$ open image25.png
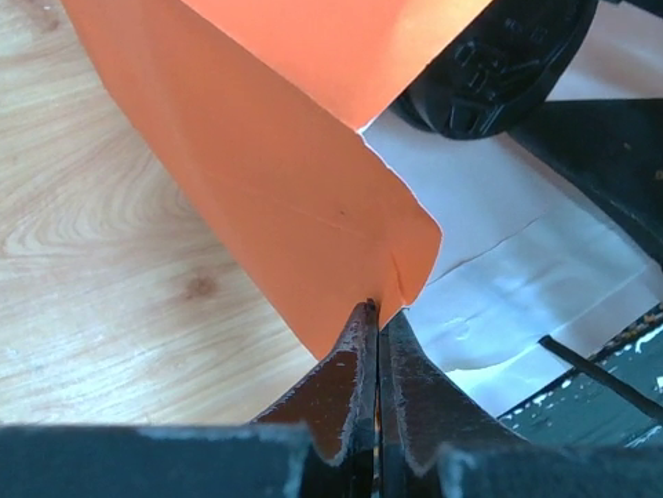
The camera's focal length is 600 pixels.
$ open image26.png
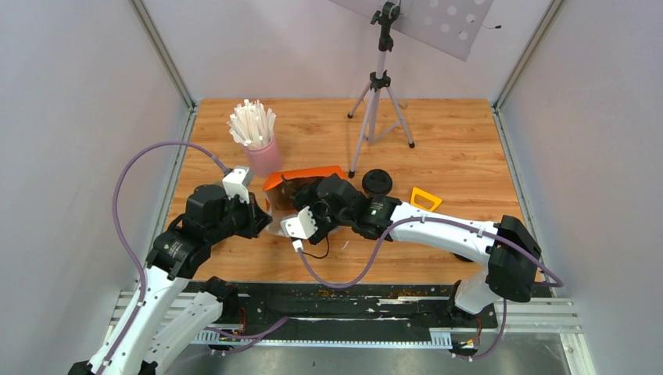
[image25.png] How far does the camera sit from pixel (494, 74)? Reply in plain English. About 20.5 cm from the camera.
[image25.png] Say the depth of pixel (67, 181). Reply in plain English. Its depth is about 32.0 cm.
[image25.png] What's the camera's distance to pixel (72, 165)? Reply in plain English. About 32.0 cm from the camera.
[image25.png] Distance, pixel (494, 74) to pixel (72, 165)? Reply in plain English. Estimated: 22.4 cm.
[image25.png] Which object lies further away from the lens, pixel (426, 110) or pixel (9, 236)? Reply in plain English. It's pixel (9, 236).
